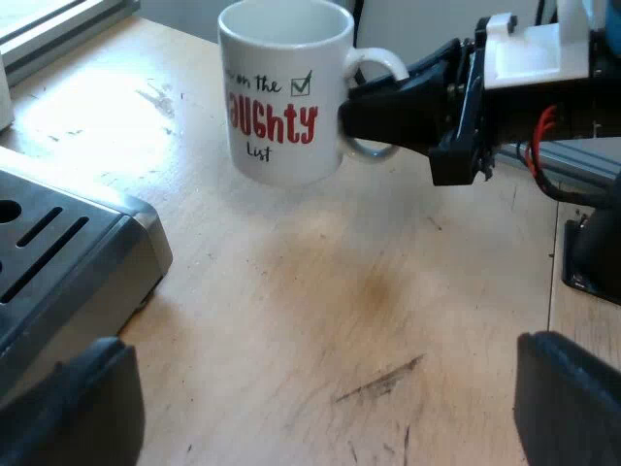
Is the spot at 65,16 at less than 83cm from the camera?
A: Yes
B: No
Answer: A
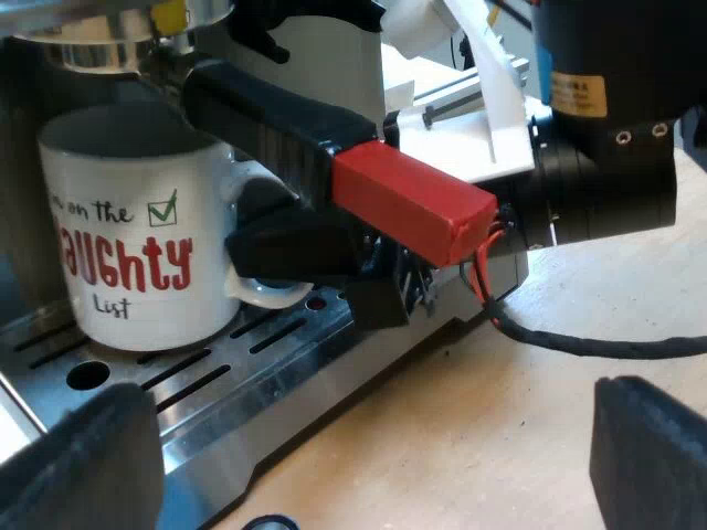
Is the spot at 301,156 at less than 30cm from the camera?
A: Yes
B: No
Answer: A
